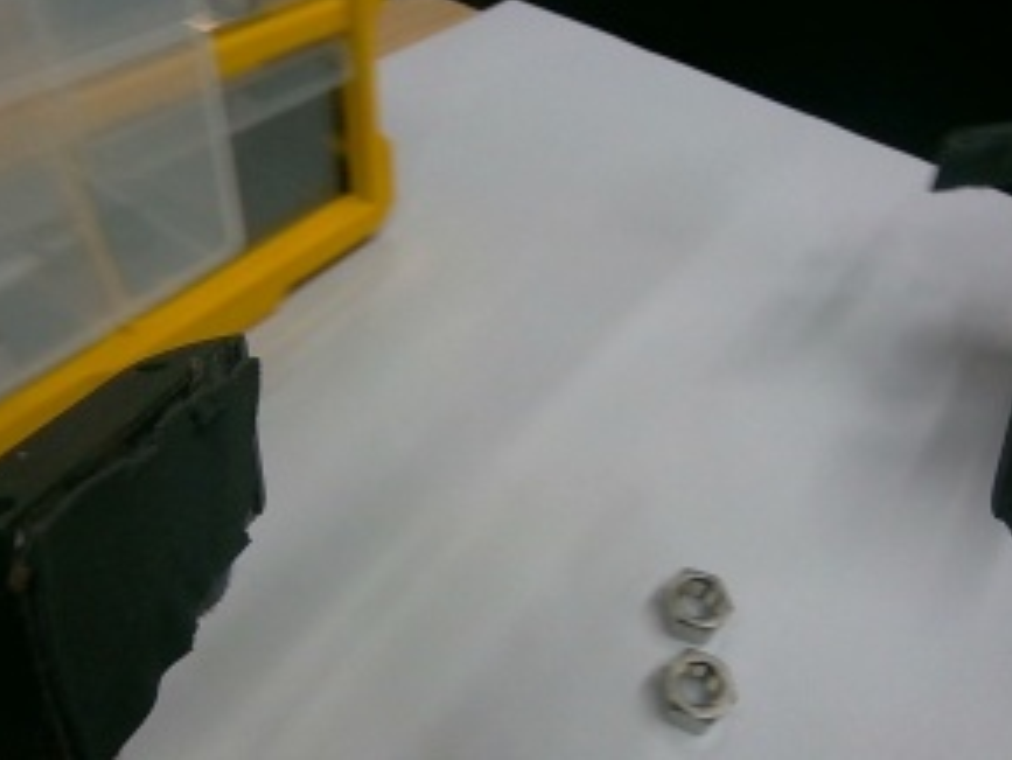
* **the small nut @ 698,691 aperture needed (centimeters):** 2.4
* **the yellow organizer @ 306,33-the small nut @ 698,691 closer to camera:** small nut
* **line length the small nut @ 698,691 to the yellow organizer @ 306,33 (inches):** 10.7
